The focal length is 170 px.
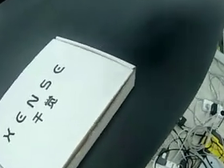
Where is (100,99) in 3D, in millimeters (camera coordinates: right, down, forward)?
(-13, 18, 189)

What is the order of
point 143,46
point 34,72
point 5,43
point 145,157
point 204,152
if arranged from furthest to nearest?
point 204,152 > point 5,43 > point 143,46 > point 34,72 > point 145,157

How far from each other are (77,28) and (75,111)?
20.9cm

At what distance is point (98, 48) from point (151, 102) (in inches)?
5.17

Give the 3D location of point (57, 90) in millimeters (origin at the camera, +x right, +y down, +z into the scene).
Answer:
(-66, 6, 200)

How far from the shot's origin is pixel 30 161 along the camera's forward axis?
15.6 centimetres

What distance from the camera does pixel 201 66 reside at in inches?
10.07

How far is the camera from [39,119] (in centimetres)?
18.1

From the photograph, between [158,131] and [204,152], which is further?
[204,152]

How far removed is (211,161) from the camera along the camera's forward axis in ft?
2.49

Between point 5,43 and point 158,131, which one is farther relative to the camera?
point 5,43

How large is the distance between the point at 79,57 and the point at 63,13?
207 millimetres

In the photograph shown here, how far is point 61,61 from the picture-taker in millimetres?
225

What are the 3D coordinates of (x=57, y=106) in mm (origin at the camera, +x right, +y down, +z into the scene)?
(-63, 25, 188)

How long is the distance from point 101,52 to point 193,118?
90.5 cm

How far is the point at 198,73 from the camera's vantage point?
0.25 meters

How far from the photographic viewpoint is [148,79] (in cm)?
24.7

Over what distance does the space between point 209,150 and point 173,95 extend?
32.71 inches

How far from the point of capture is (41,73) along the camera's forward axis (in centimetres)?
21.8

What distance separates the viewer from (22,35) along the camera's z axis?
35.0 cm

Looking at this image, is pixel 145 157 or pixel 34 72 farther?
pixel 34 72

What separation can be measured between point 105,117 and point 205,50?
0.22 m

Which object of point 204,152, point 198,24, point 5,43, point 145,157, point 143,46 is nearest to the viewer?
point 145,157
